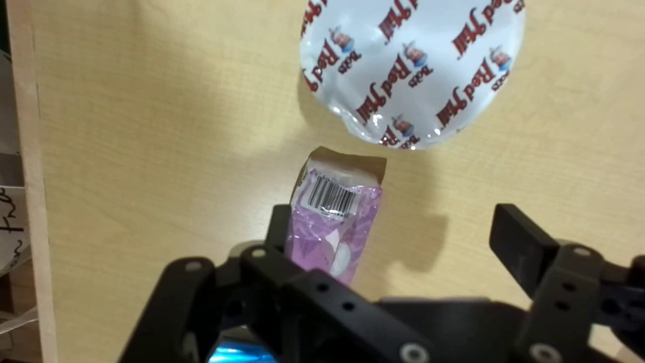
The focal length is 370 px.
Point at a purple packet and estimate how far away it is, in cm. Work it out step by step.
Position in the image: (336, 193)
Opposite edges: (291, 202), (369, 230)
Apparent size = sqrt((369 - 291)**2 + (230 - 202)**2) = 83 px
True size ~ 6.2 cm
Depth = focal length * true size / apparent size = 370 * 6.2 / 83 = 27.6 cm
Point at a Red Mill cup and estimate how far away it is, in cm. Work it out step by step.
Position in the image: (406, 59)
Opposite edges: (303, 74), (508, 74)
Apparent size = 508 - 303 = 205 px
True size ~ 9.4 cm
Depth = focal length * true size / apparent size = 370 * 9.4 / 205 = 17.0 cm
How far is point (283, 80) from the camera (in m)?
0.255
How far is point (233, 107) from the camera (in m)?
0.265
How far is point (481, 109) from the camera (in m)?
0.176
